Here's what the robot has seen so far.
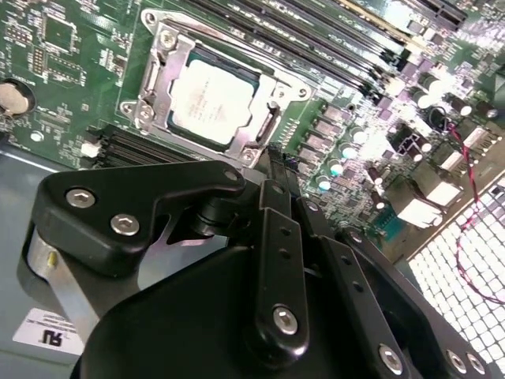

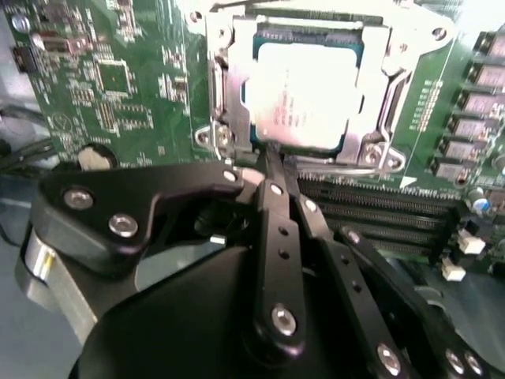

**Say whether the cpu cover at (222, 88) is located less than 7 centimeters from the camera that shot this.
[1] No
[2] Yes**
[1]

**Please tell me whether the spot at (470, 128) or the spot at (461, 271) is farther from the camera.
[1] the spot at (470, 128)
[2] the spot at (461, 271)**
[2]

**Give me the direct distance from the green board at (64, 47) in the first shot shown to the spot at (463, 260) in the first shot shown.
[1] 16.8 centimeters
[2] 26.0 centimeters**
[2]

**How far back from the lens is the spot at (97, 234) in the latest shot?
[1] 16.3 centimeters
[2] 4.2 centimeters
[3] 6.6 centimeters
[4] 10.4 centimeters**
[3]

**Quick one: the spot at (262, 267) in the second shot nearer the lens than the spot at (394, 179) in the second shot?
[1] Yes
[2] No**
[1]

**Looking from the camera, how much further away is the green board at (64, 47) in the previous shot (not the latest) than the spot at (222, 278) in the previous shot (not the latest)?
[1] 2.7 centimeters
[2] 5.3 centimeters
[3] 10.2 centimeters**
[3]

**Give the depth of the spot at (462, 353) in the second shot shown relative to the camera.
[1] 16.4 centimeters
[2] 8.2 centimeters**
[2]

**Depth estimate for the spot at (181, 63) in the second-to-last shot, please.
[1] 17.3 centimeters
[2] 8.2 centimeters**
[1]

